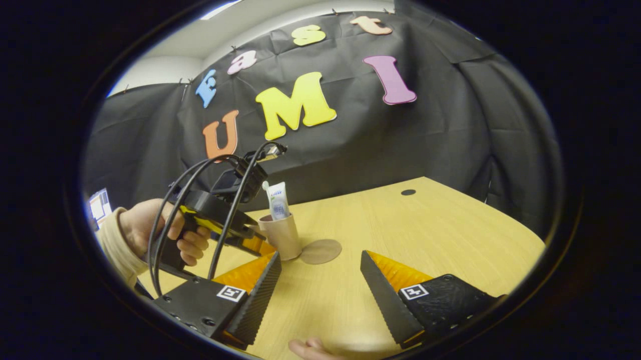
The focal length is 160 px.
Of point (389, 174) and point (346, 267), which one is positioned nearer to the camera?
point (346, 267)

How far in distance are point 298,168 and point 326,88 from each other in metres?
0.429

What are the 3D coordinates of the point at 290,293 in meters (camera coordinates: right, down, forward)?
(-0.052, 0.200, 0.197)

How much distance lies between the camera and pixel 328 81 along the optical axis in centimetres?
57.8

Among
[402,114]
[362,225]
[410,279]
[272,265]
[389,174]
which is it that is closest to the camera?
[410,279]

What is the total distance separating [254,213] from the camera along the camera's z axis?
2.466 feet

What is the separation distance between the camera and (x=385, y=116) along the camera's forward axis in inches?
21.47

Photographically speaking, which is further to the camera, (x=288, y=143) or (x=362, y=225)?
(x=288, y=143)

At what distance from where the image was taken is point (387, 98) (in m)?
0.503

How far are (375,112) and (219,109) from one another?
3.018 feet

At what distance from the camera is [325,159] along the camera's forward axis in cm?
66.6

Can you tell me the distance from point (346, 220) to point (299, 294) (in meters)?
0.286

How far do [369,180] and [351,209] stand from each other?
209 millimetres

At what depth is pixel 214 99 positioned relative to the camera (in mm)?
751

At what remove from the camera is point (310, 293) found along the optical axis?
0.192 meters

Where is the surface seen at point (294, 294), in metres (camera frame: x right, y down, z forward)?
(-0.044, 0.198, 0.195)

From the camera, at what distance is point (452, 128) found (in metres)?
0.473

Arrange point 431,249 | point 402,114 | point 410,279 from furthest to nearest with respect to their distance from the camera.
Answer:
1. point 402,114
2. point 431,249
3. point 410,279

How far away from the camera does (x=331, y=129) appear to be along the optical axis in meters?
0.630

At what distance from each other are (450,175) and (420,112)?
335 millimetres

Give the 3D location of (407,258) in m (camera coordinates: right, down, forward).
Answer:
(0.143, 0.141, 0.214)

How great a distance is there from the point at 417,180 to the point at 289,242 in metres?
0.554
